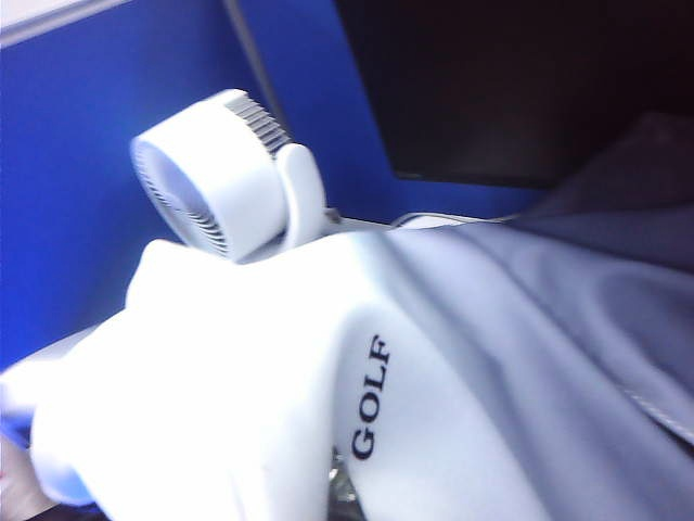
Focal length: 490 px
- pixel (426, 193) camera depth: 0.756 metres
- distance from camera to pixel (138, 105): 0.724 metres
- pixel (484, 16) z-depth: 0.358 metres
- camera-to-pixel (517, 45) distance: 0.356 metres
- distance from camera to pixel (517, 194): 0.621 metres
